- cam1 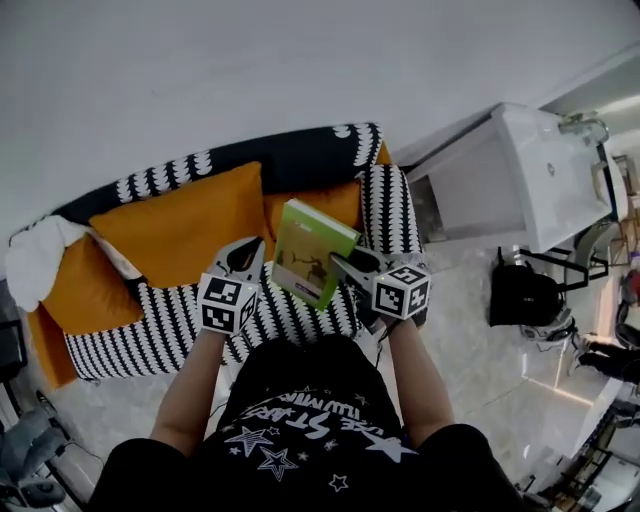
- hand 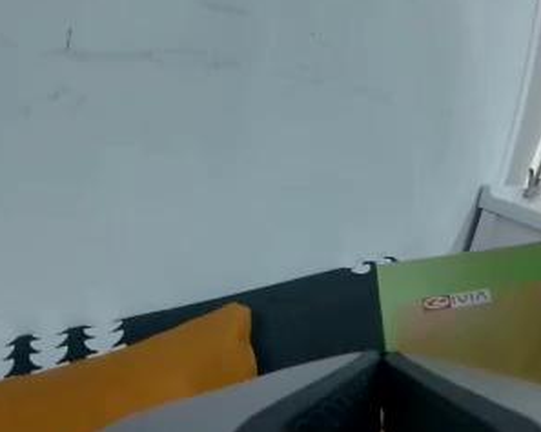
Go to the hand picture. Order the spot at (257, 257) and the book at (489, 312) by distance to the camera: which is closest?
The book at (489, 312).
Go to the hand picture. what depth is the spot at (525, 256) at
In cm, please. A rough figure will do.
13 centimetres.
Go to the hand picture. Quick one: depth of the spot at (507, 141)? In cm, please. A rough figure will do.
68 centimetres.
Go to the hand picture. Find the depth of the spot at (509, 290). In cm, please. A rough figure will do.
12 centimetres.
